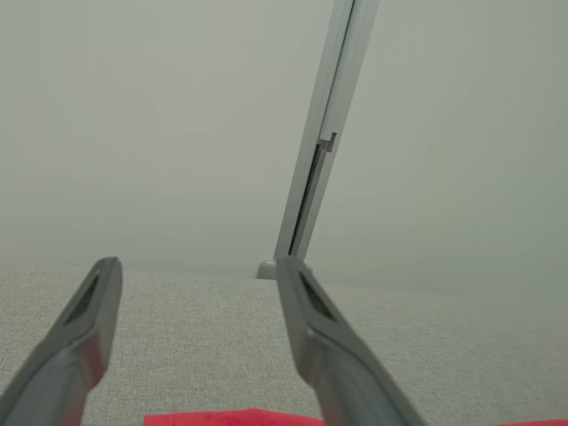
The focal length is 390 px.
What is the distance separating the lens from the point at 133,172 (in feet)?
2.182

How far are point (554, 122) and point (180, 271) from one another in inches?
30.16

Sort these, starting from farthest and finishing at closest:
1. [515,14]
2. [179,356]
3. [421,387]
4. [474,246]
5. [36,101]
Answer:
[474,246] > [515,14] > [36,101] > [421,387] > [179,356]

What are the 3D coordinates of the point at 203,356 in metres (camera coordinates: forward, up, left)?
(0.292, -0.112, 0.062)

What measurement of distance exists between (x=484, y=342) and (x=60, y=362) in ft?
1.440

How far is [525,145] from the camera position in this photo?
33.09 inches

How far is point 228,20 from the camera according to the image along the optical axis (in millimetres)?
627

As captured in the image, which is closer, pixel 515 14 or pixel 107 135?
pixel 107 135

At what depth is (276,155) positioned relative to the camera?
28.66 inches

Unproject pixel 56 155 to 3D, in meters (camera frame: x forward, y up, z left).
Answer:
(0.618, 0.102, 0.388)

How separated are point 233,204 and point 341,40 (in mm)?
330

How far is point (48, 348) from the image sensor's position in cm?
6.5

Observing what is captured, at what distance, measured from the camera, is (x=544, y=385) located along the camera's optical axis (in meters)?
0.366

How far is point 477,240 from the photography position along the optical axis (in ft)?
2.953

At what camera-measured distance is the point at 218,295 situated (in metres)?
0.400

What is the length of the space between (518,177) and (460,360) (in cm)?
61.0

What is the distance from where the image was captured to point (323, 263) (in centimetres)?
83.3

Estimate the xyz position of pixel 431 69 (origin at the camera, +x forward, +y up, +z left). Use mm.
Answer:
(740, 244, -247)

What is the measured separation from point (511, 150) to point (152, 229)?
70.0cm

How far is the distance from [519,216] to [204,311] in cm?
77.9

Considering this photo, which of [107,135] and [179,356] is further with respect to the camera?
[107,135]

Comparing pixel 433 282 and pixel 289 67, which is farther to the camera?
pixel 433 282

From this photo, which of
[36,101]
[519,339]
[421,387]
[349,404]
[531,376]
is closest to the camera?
[349,404]
